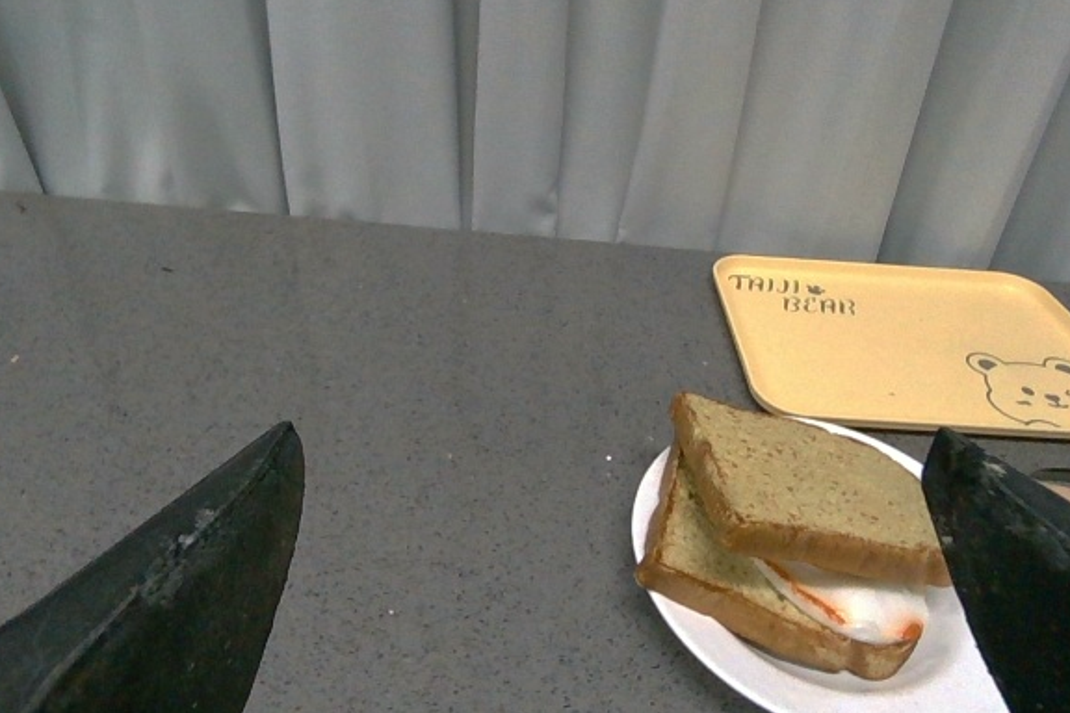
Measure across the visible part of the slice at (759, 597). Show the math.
Physical span ≈ 11.9 cm
Endpoints: (654, 513), (854, 673)
Span in the image = sqrt((854 - 654)^2 + (673 - 513)^2) = 256 px
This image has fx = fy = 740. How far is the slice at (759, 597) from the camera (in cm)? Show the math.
Distance = focal length * physical span / span in the image = 740 * 11.9 / 256 = 34.4 cm
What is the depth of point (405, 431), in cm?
49.1
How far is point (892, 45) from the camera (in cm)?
61.0
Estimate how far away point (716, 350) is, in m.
0.594
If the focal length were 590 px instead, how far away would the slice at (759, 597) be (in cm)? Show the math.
Distance = focal length * physical span / span in the image = 590 * 11.9 / 256 = 27.4 cm
